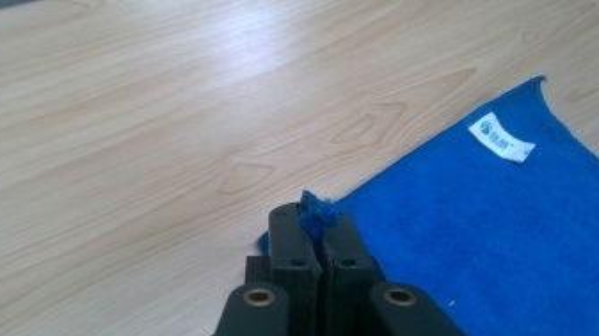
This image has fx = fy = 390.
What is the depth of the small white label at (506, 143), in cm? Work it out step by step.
True size: about 3.3 cm
Edge pixels: (476, 120), (525, 157)
Apparent size = sqrt((525 - 476)^2 + (157 - 120)^2) = 61 px
Distance = focal length * true size / apparent size = 390 * 3.3 / 61 = 21.1 cm
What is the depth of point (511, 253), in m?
0.182
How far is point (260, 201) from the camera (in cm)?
18.7
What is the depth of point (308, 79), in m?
0.237
